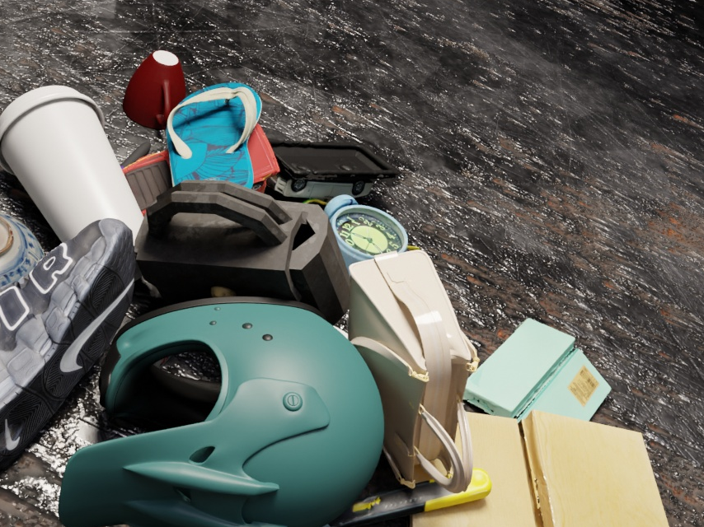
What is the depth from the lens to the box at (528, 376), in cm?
90.5
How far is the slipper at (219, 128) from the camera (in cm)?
87.7
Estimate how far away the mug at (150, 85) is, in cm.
105.0
